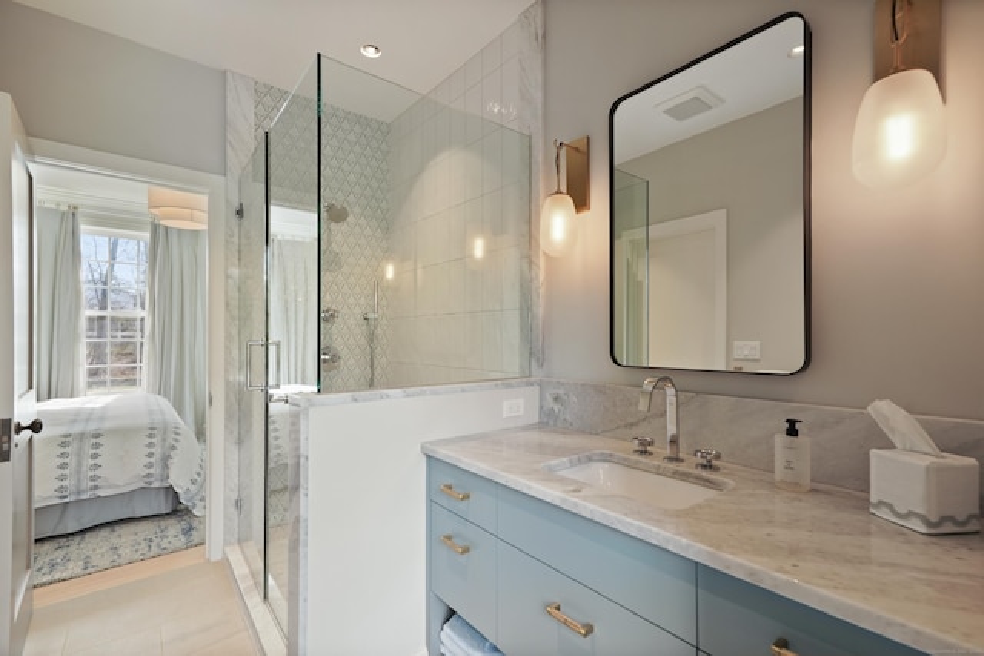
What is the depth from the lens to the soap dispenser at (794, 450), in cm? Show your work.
Opposite edges: (793, 418), (793, 490)
Actual size parallel to the image plane ~ 17.9 cm
Apparent size = 490 - 418 = 72 px
Focal length ~ 440 px
Depth = focal length * actual size / apparent size = 440 * 17.9 / 72 = 109.4 cm
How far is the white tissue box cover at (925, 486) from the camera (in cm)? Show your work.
Opposite edges: (869, 491), (979, 491)
Actual size parallel to the image plane ~ 20.9 cm
Apparent size = 979 - 869 = 110 px
Depth = focal length * actual size / apparent size = 440 * 20.9 / 110 = 83.6 cm
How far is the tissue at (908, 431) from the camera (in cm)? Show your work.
Opposite edges: (884, 399), (929, 455)
Actual size parallel to the image plane ~ 15.0 cm
Apparent size = sqrt((929 - 884)**2 + (455 - 399)**2) = 72 px
Depth = focal length * actual size / apparent size = 440 * 15.0 / 72 = 91.7 cm
